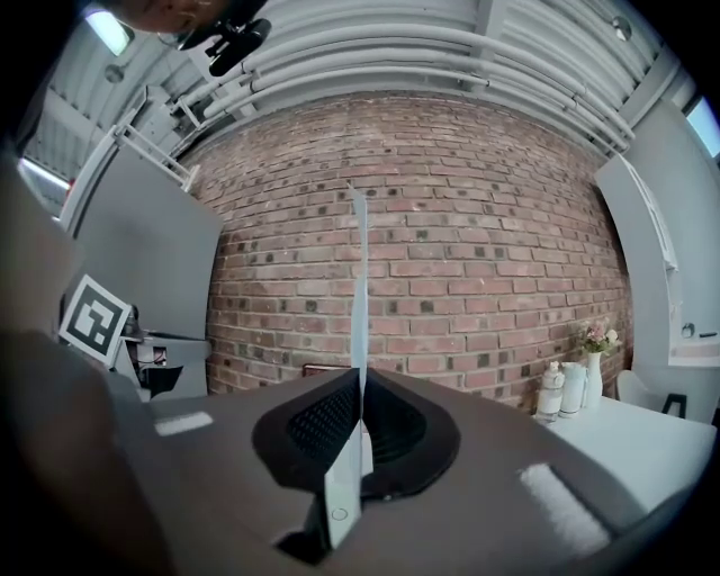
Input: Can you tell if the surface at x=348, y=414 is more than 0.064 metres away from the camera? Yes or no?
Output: Yes
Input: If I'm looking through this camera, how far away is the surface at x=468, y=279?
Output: 0.484 metres
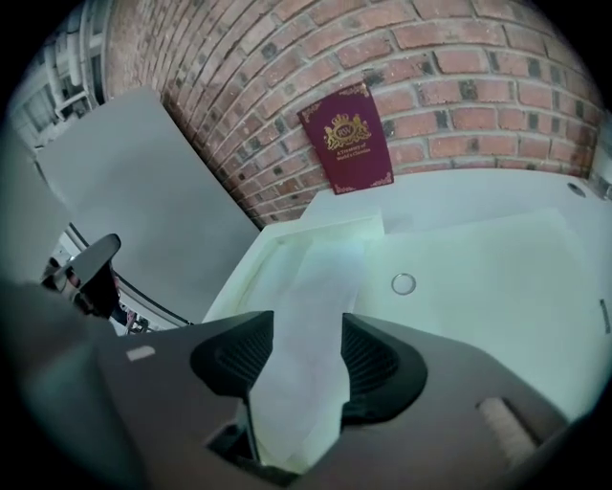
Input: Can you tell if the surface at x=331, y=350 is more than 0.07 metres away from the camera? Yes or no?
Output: Yes
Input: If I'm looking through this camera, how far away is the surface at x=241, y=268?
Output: 0.246 metres
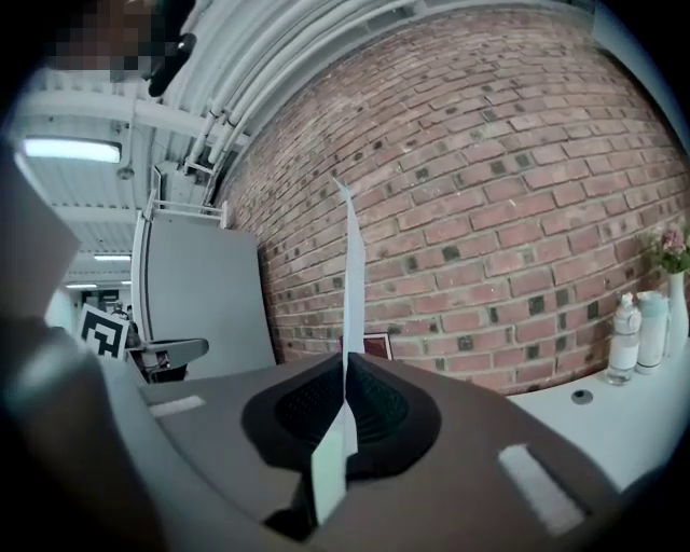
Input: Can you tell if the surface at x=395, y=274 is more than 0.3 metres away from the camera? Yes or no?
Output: Yes
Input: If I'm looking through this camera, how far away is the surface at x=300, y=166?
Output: 0.677 metres
